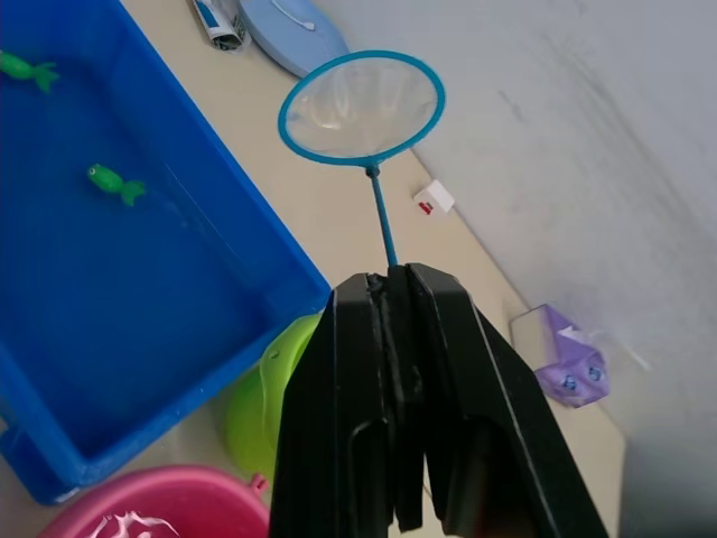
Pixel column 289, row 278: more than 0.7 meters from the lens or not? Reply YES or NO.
NO
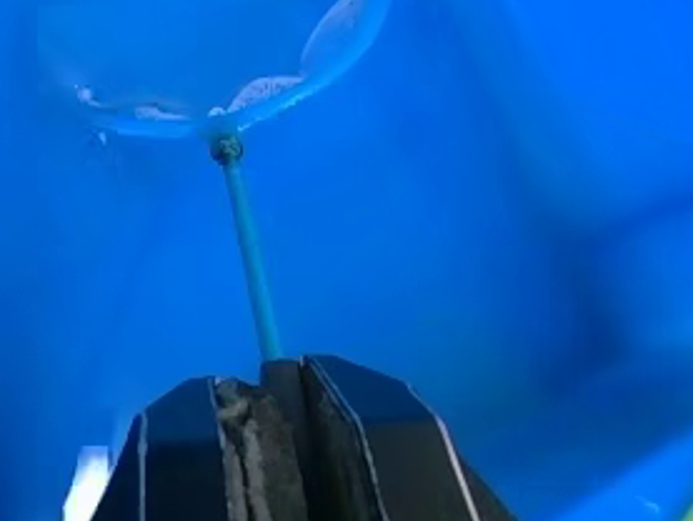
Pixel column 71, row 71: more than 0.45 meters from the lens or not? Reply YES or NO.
NO
